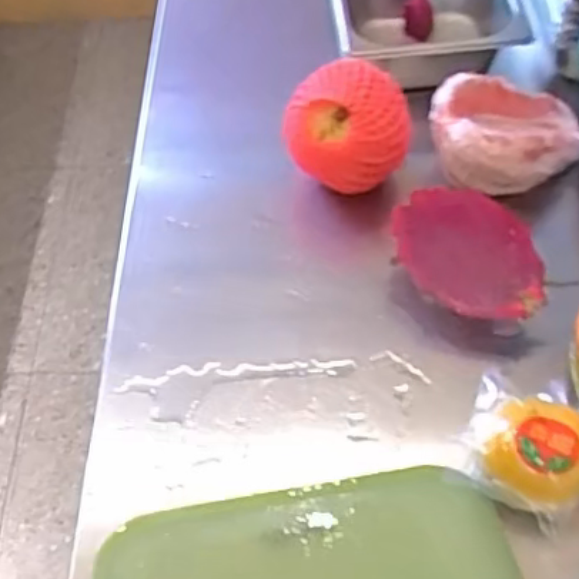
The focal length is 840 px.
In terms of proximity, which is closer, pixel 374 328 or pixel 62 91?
pixel 374 328

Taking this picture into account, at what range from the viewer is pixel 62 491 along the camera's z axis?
1.41 m

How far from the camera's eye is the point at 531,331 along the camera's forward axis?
672 mm

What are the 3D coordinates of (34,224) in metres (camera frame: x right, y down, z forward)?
(-0.542, -0.138, 1.755)

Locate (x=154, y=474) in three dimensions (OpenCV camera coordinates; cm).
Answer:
(-9.7, 13.2, 58.7)

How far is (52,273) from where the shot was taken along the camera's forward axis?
5.474ft

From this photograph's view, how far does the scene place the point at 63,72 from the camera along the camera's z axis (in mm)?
1886

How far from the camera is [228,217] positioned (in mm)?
720

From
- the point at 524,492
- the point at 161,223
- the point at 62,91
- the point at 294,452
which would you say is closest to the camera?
the point at 524,492

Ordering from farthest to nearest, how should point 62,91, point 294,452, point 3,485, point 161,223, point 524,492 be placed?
point 62,91
point 3,485
point 161,223
point 294,452
point 524,492

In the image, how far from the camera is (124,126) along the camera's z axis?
1928mm

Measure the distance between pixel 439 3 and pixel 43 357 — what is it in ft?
3.42

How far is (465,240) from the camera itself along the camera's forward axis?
0.65 metres

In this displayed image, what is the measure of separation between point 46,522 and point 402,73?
0.99 metres

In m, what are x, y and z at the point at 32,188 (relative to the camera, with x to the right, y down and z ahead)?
(-0.557, -0.217, 1.787)

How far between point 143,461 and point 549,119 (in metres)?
0.42

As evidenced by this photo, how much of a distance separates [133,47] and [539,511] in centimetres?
153.2

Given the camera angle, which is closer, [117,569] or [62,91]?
[117,569]

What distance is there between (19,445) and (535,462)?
3.764ft

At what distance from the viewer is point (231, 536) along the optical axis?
1.832ft

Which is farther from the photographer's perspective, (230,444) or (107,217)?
(107,217)

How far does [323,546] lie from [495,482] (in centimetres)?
12.0

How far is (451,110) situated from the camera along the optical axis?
26.94 inches
